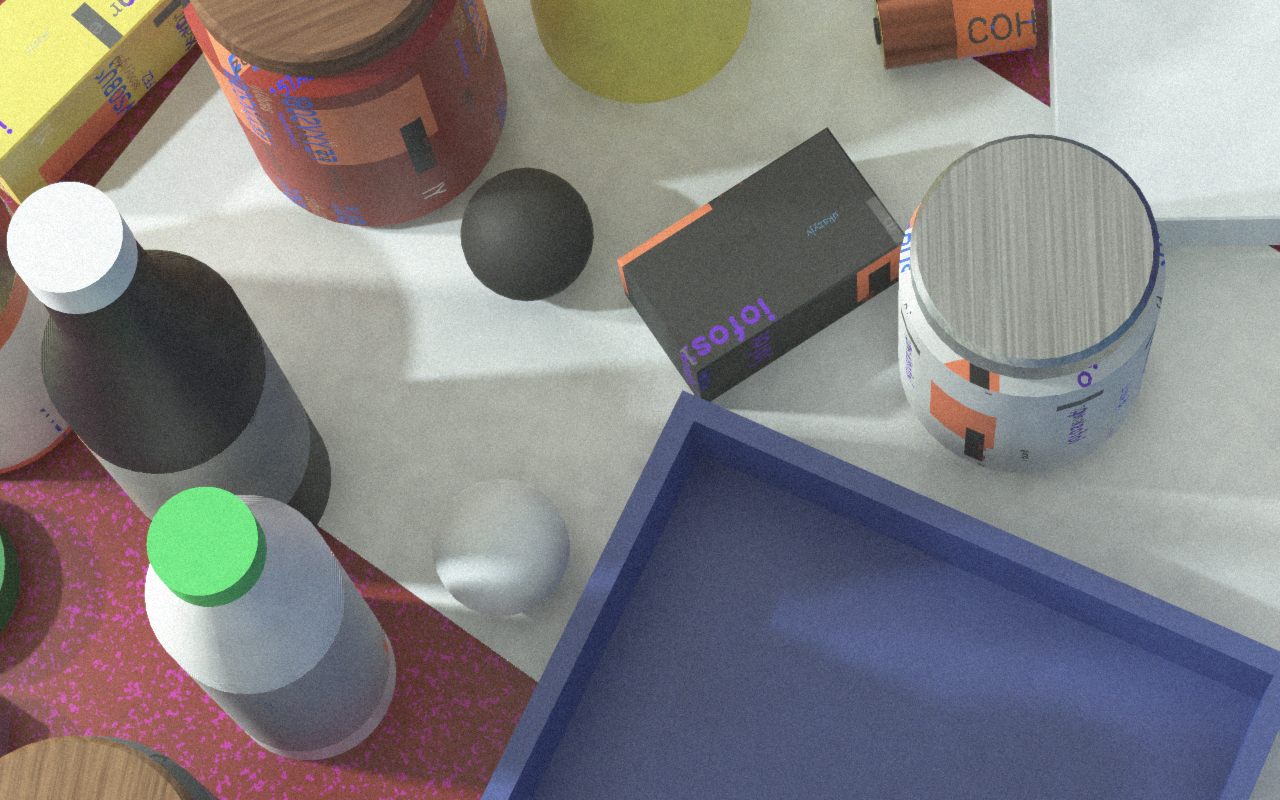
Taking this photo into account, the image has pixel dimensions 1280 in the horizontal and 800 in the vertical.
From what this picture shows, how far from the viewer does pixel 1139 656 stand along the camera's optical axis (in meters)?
0.997

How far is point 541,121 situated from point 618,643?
180 mm

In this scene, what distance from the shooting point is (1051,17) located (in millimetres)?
1043

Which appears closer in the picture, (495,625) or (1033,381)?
(1033,381)

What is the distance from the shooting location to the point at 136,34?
3.434 ft

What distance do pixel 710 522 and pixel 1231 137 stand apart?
20.6 cm

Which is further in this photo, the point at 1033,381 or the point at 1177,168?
the point at 1177,168

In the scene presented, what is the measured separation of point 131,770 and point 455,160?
24.0 cm

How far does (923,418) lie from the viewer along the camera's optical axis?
1.013 m

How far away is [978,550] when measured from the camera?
978 millimetres

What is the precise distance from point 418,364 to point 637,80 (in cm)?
11.7

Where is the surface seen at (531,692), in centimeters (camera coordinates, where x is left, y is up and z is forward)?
(3.4, -9.2, 101.2)

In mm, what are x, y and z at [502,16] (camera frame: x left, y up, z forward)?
(46, 129, 1080)

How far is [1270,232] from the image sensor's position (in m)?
1.024

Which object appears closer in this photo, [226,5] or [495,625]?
[226,5]

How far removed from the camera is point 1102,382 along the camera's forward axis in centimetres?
94.0

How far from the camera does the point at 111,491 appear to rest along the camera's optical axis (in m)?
1.042
